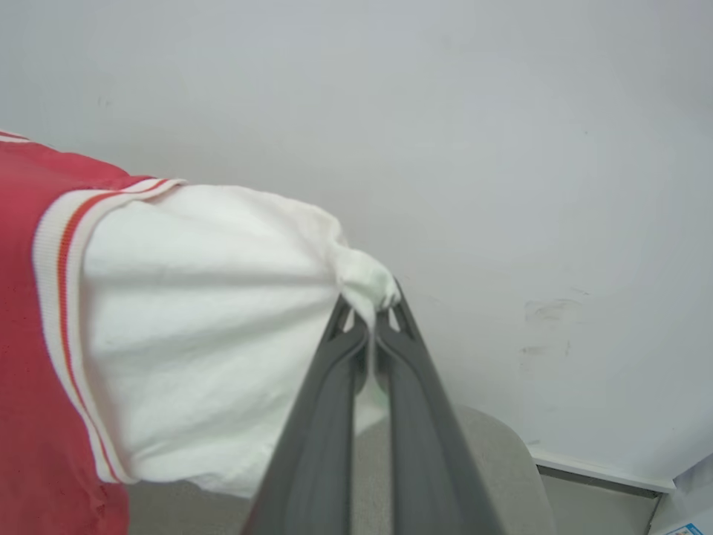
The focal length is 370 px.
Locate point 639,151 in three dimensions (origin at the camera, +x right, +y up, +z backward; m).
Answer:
(0.364, 0.150, -0.445)

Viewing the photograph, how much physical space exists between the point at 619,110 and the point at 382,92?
29.2 centimetres

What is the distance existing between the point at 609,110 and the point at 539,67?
10.5cm

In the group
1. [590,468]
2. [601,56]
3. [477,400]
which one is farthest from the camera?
[590,468]

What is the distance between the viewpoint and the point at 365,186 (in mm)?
513

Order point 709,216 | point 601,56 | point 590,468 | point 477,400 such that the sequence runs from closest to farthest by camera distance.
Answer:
point 601,56, point 709,216, point 477,400, point 590,468

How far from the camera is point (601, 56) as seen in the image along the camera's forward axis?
1.302 feet

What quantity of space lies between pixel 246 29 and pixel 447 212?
0.346m

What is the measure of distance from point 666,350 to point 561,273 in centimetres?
27.3

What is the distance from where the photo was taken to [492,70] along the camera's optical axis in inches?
16.49

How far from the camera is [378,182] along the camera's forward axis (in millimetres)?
507

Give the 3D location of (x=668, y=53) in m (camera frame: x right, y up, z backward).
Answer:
(0.358, 0.246, -0.385)

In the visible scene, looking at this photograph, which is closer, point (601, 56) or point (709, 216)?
point (601, 56)

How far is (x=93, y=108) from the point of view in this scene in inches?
19.62

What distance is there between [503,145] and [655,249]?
29.1 cm

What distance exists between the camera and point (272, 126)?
0.484m

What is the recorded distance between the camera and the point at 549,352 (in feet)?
2.091

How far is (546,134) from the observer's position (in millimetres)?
449

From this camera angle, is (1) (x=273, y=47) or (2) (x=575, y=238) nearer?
(1) (x=273, y=47)

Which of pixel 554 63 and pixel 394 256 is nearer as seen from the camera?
pixel 554 63

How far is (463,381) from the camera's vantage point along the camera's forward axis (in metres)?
0.698

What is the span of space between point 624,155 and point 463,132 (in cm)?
21.2

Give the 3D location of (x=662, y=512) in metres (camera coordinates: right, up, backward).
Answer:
(0.732, -0.587, -0.807)
